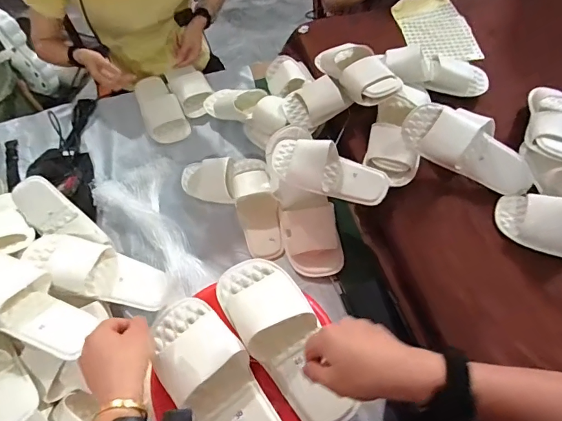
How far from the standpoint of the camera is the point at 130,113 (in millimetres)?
1042

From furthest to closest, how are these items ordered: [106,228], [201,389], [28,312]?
[106,228] > [28,312] > [201,389]

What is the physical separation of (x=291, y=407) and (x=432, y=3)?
1.042 m

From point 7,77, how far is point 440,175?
48.40 inches

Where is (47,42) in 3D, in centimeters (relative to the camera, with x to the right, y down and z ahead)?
(-62.1, -44.8, 108.0)

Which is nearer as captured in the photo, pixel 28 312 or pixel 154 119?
pixel 28 312

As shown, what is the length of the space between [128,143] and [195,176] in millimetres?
217

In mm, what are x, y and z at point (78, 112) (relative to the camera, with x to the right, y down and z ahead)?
(-515, -249, 1034)

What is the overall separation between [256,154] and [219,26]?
1309mm

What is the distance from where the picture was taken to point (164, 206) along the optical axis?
2.986 feet

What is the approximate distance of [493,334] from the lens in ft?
2.141

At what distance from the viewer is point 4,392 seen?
0.625 metres

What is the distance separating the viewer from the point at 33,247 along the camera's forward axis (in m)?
0.764

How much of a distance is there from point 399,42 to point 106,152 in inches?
29.98

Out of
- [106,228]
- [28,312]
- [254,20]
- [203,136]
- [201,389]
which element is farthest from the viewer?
[254,20]

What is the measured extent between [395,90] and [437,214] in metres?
0.258

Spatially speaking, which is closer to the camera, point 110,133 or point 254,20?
point 110,133

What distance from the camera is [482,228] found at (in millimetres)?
768

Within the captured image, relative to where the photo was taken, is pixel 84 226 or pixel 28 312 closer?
pixel 28 312

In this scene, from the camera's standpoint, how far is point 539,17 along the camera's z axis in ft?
3.490

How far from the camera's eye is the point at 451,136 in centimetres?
77.0

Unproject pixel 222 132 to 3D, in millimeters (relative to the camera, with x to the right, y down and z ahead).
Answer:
(-148, -199, 1028)

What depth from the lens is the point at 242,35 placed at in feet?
7.043
